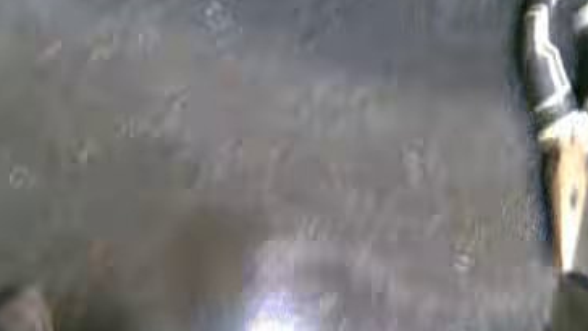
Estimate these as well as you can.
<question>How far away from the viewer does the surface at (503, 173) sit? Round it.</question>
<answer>~25 cm</answer>
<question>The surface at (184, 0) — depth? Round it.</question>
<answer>~22 cm</answer>
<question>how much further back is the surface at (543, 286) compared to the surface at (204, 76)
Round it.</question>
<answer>~3 cm</answer>
